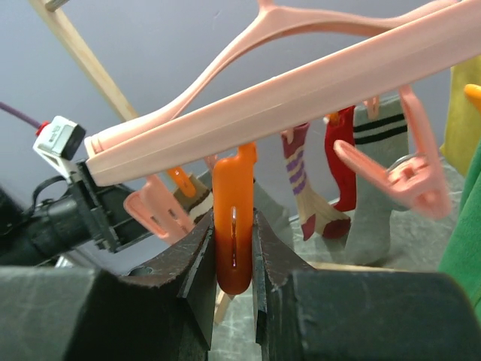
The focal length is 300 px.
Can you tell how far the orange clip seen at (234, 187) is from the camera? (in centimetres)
About 11.2 cm.
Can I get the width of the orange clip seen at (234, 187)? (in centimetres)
Around 1.6 cm across.
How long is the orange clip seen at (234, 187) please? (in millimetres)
It's 57 mm long.
